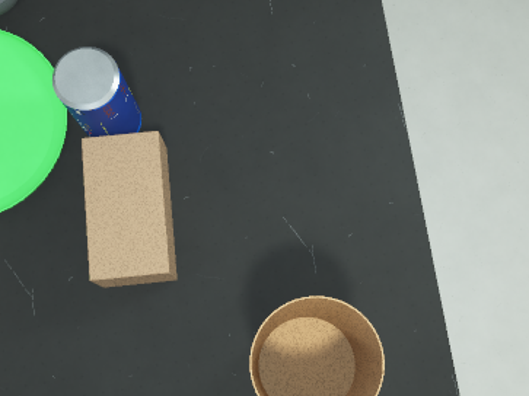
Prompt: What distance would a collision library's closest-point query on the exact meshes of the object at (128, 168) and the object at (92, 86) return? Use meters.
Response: 0.005

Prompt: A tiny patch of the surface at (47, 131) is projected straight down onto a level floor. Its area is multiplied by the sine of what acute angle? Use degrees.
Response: 88

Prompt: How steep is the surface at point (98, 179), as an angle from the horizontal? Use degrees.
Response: 0

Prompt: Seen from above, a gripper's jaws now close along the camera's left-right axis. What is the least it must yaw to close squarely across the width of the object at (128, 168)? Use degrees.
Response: 2

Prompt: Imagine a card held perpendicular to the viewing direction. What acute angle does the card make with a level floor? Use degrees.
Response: 15

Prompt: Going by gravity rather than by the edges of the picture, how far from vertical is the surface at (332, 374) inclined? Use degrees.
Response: 90

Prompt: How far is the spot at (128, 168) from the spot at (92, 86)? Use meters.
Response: 0.093

